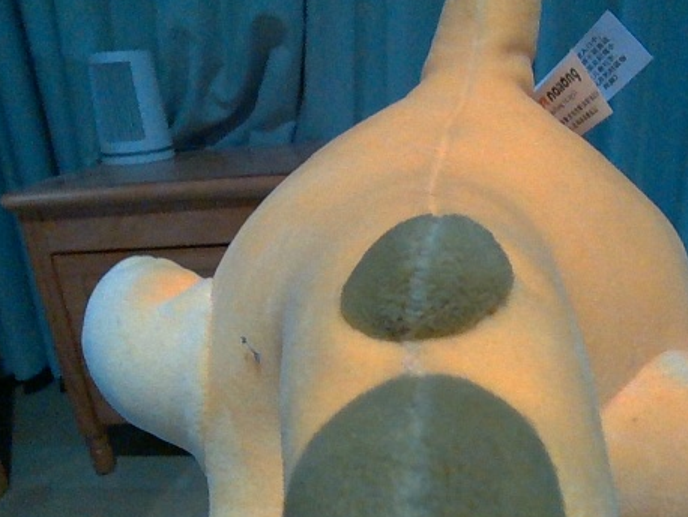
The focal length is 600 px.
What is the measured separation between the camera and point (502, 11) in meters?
0.166

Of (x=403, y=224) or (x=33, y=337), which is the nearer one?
(x=403, y=224)

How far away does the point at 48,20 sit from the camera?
111.0cm

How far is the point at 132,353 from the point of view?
0.144 m

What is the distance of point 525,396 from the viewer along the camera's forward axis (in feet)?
0.204

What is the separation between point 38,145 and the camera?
3.903 feet

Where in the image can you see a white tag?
(595, 69)

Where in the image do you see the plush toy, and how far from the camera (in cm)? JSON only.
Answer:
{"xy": [463, 161], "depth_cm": 11.4}

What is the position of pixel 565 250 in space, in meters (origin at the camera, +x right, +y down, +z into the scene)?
(0.040, -0.001, 0.106)

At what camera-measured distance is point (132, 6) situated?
1117 millimetres

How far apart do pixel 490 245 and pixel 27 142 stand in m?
1.286

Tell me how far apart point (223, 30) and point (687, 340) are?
1.131m

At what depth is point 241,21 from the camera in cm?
111.4

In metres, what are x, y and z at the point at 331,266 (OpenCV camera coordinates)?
(-0.002, 0.001, 0.082)

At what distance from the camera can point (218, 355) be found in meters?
0.127

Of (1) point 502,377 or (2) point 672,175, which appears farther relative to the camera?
(2) point 672,175

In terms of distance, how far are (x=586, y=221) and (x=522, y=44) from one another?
0.077 m

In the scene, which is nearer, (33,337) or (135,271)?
(135,271)

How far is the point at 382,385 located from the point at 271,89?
3.692ft
